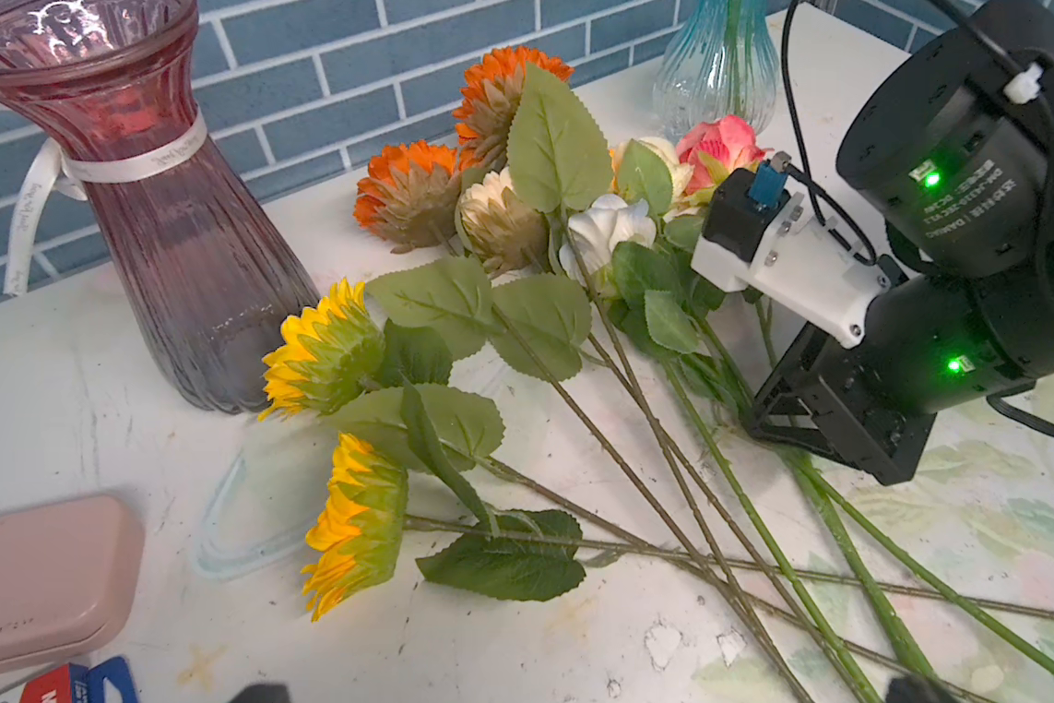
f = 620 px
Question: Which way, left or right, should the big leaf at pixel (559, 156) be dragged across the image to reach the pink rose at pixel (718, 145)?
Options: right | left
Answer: right

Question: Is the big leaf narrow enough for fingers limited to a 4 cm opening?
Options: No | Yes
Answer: No

